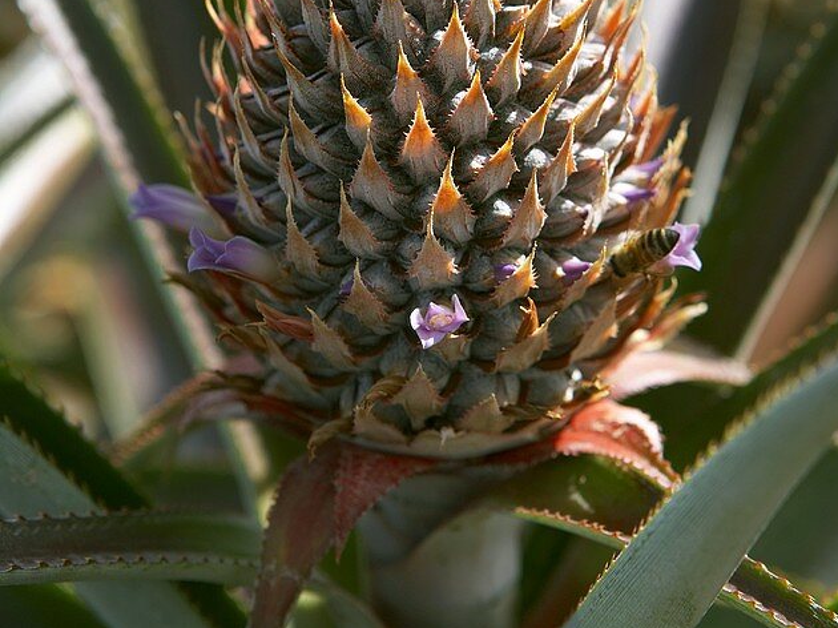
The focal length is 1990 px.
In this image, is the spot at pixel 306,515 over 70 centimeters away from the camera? no
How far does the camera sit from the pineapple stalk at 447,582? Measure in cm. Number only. 40.2
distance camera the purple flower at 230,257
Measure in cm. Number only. 36.6
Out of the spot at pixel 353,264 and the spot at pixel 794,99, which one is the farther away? spot at pixel 794,99
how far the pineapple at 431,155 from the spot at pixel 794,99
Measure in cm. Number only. 12.4
